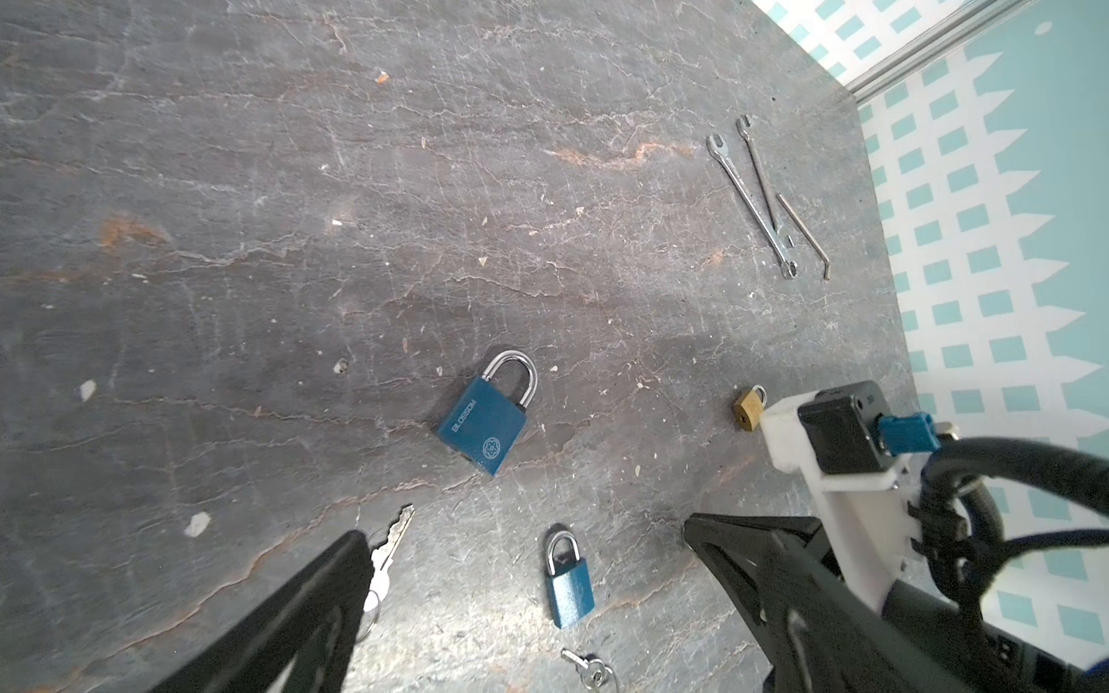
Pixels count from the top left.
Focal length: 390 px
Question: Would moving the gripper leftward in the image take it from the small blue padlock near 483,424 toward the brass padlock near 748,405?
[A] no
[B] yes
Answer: A

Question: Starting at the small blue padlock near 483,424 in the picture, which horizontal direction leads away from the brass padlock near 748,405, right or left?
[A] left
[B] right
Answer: A

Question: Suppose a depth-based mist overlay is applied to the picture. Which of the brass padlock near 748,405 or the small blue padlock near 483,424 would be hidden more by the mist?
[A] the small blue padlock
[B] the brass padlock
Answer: B

